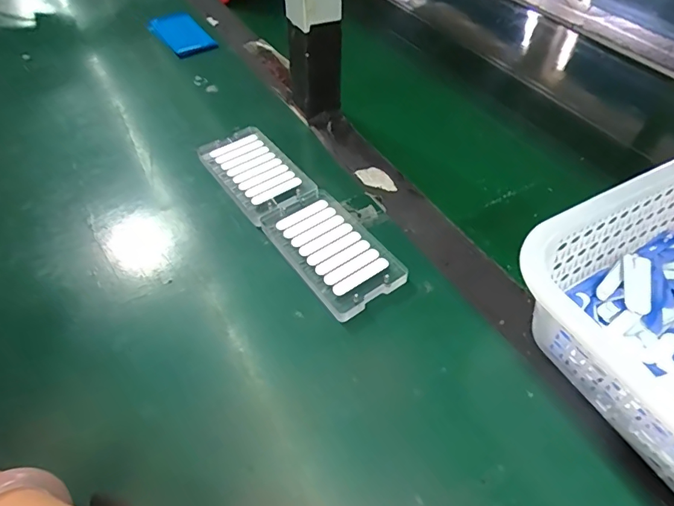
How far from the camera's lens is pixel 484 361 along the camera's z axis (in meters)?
0.316

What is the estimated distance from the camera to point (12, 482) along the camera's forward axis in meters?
0.232

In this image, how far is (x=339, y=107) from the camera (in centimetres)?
49.3

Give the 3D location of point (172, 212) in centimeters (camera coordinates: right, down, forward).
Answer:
(-16.2, -4.0, 44.1)

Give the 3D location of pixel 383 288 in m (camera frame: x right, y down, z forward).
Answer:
(0.036, 0.027, 0.348)

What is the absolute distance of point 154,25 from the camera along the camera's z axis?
2.555ft

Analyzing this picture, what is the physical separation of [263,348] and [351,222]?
0.130 m

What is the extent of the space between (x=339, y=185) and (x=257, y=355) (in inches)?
7.19

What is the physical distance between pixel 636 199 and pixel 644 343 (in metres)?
0.099

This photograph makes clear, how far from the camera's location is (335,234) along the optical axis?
0.379 m

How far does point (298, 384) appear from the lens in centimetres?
31.2

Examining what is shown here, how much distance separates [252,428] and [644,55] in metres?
0.655

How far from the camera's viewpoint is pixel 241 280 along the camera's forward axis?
1.236 feet

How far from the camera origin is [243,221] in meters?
0.413

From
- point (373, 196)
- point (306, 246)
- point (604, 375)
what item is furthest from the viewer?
point (373, 196)

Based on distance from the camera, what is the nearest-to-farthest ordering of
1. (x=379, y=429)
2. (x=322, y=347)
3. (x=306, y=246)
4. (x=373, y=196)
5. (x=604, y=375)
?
(x=604, y=375) < (x=379, y=429) < (x=322, y=347) < (x=306, y=246) < (x=373, y=196)

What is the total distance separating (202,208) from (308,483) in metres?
0.277

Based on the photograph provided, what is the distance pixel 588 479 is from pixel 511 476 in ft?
0.147

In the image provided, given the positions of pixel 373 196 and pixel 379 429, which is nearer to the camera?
pixel 379 429

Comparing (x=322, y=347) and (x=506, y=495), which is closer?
(x=506, y=495)

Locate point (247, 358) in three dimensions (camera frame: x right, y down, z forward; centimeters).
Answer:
(-6.5, 7.7, 32.7)

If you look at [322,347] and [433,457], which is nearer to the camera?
[433,457]

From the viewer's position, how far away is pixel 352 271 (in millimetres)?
357
